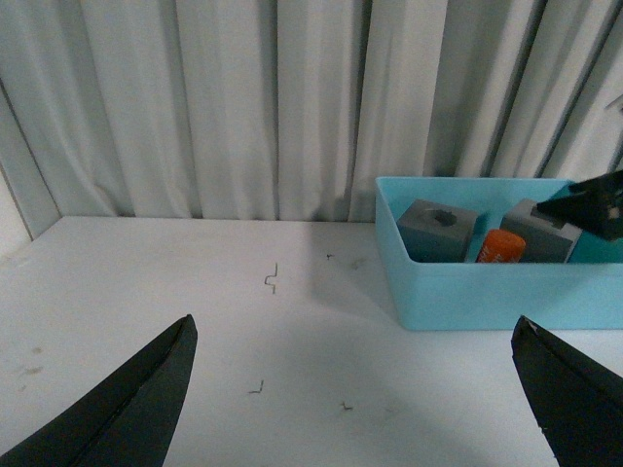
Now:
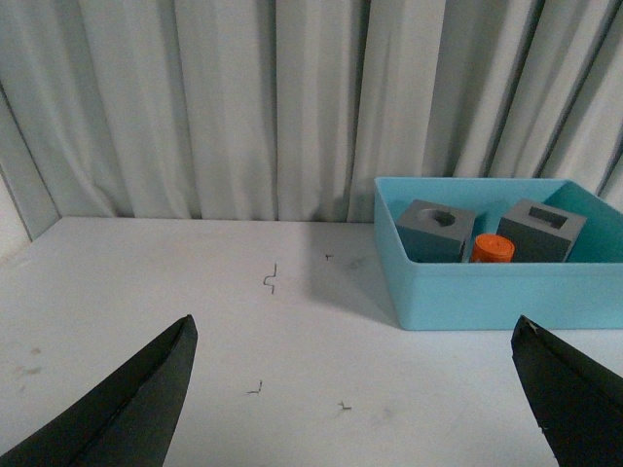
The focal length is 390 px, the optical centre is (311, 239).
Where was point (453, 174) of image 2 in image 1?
[454, 174]
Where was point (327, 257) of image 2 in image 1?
[328, 256]
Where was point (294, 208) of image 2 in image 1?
[295, 208]
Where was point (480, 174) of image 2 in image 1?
[481, 174]
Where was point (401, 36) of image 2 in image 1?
[403, 36]
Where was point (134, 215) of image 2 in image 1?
[135, 214]
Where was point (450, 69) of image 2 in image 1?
[451, 69]
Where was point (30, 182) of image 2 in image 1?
[31, 181]
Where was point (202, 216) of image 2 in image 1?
[203, 215]
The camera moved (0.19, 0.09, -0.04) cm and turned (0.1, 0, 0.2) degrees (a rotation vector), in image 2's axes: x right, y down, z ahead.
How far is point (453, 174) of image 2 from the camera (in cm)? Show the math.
Match in image 1: (454, 174)
Lens distortion: small
Corrected for the turn = (454, 174) rotated by (-0.1, 0, -0.2) degrees = (454, 174)
Shift in x = 454 - 453 = 1 px, too small to triangulate
Depth: about 63.3 cm
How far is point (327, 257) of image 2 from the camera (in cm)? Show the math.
Match in image 1: (328, 256)
Lens distortion: small
Corrected for the turn = (328, 256) rotated by (-0.1, 0, -0.2) degrees = (328, 257)
Shift in x = 328 - 327 = 1 px, too small to triangulate
Depth: about 58.8 cm
